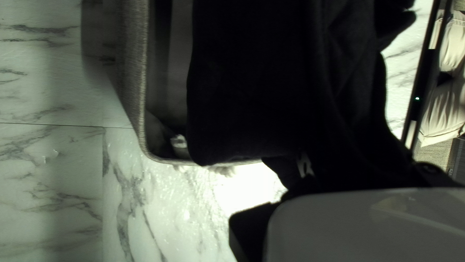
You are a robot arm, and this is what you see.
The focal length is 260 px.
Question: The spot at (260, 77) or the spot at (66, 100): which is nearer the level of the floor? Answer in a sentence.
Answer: The one that's lower is the spot at (66, 100).

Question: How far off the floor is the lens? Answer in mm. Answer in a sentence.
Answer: The camera is 427 millimetres above the floor.

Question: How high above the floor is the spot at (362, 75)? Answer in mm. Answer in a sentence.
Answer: Relative to the floor, the height of the spot at (362, 75) is 332 millimetres.

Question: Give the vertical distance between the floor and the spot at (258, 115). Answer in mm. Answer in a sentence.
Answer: Relative to the floor, the height of the spot at (258, 115) is 312 millimetres.

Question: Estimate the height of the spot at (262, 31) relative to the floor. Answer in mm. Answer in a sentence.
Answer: Measured up from the floor, the spot at (262, 31) is at 312 millimetres.

